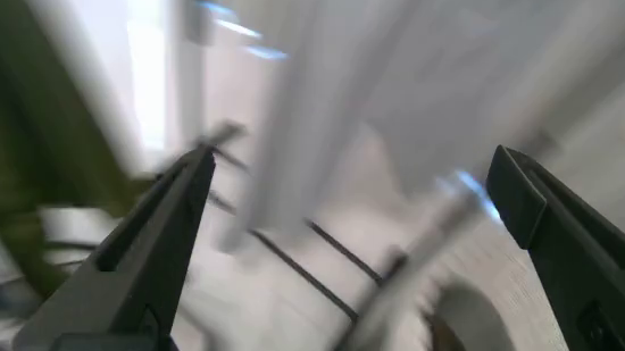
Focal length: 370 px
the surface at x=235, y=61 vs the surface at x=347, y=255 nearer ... The surface at x=347, y=255.
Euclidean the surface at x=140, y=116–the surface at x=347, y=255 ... 0.832 meters.
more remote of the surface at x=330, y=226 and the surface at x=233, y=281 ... The surface at x=330, y=226.
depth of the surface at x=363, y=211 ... 1.255 meters.
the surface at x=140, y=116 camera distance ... 1.258 meters.
